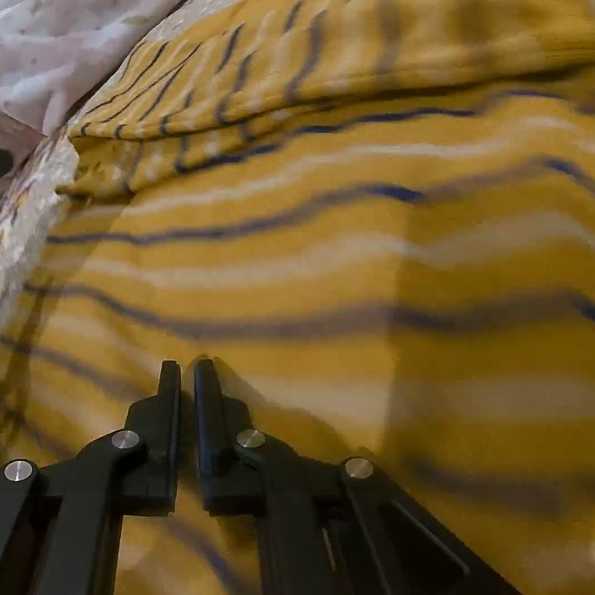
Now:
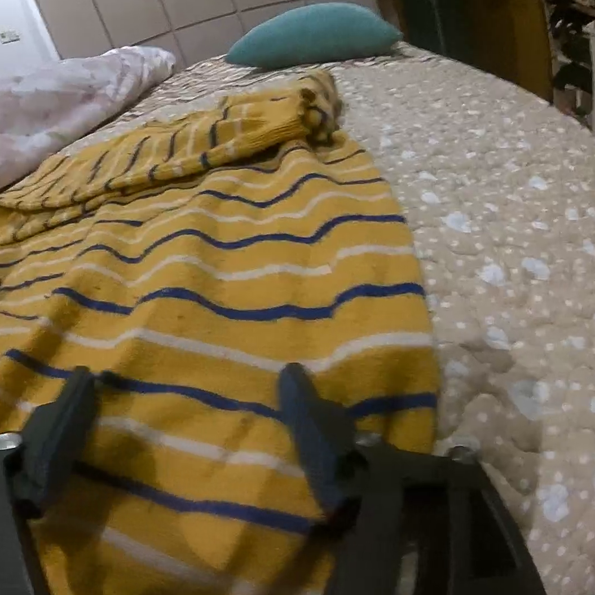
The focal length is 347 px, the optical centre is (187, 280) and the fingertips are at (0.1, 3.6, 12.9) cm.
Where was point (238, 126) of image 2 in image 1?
[513, 9]
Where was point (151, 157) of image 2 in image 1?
[354, 40]
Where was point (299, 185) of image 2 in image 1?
out of view
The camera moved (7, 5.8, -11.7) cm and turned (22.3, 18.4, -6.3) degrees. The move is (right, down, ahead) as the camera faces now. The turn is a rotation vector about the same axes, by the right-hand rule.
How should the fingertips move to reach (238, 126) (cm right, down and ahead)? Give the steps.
Match in image 1: (513, 9)
Lens distortion: too large to triangulate
Estimated depth ~ 24.5 cm
Right of the camera ~ 3.9 cm
Down from the camera ~ -11.8 cm
From the fingertips = (right, down, depth) - fingertips = (3.9, -11.8, 24.5) - (0.1, 3.6, 12.9) = (3.8, -15.4, 11.6) cm
If I closed now, would that point be between the fingertips? no
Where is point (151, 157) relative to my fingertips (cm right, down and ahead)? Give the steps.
Match in image 1: (354, 40)
Lens distortion: too large to triangulate
Estimated depth ~ 29.0 cm
Right of the camera ~ -3.1 cm
Down from the camera ~ -10.8 cm
From the fingertips = (right, down, depth) - fingertips = (-3.1, -10.8, 29.0) - (0.1, 3.6, 12.9) = (-3.2, -14.4, 16.1) cm
If I closed now, would that point be between the fingertips? no
